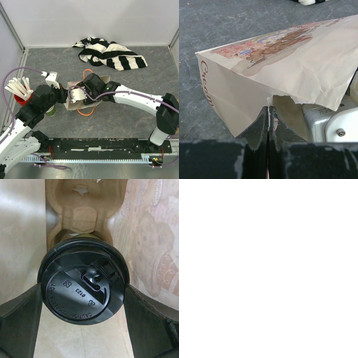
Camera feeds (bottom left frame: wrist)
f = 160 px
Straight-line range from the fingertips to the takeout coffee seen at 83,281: 12 mm.
